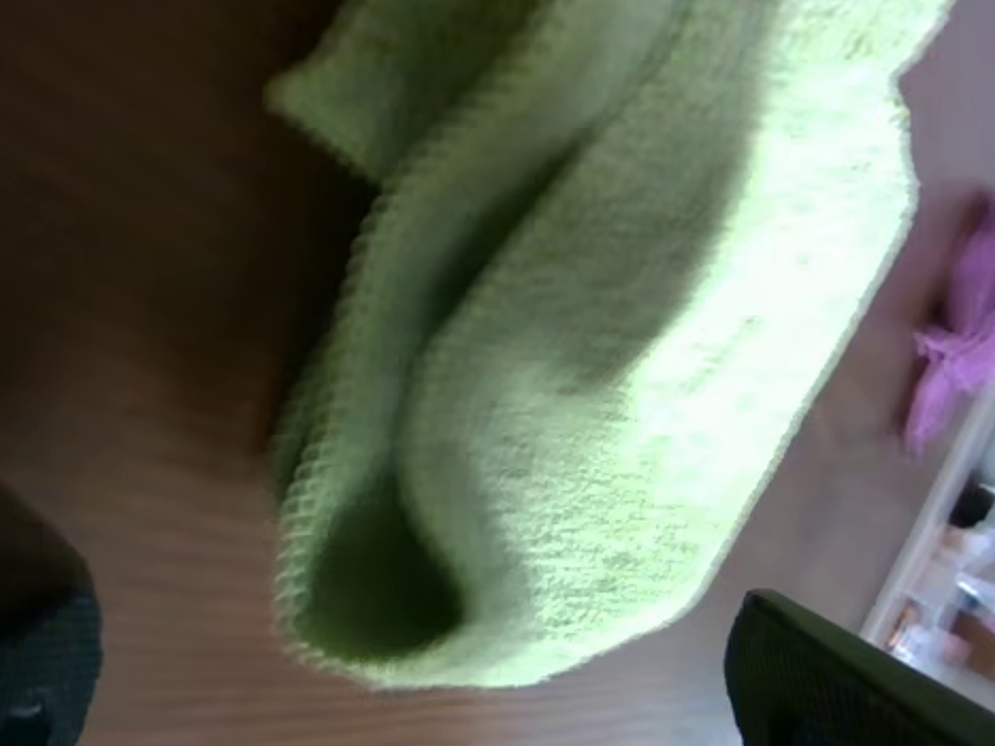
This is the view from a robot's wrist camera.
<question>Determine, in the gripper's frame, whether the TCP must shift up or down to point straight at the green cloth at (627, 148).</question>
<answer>up</answer>
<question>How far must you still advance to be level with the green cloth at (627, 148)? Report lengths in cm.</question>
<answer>2.3</answer>
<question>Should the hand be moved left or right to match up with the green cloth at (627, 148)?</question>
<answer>right</answer>
